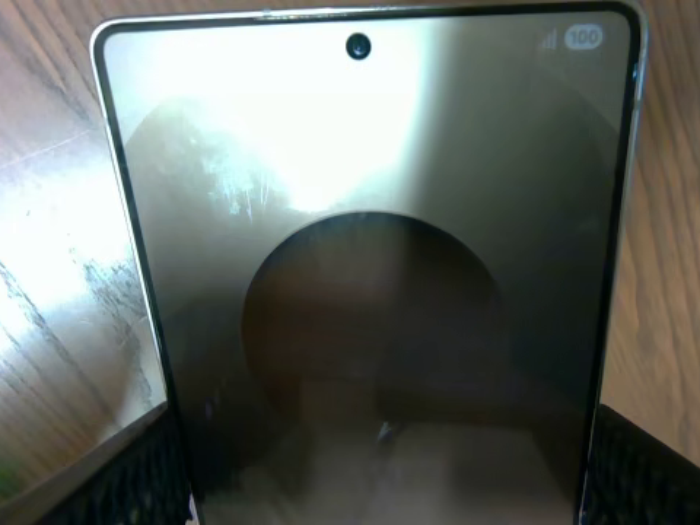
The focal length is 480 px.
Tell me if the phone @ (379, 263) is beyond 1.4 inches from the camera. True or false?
True

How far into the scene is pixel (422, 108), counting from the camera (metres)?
Around 0.064 metres

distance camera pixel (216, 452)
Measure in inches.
Around 3.4 inches

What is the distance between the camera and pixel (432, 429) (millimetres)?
Around 80 millimetres

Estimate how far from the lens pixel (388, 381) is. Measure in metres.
Around 0.078 metres

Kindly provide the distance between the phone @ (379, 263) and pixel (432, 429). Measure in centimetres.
Around 3.1 centimetres

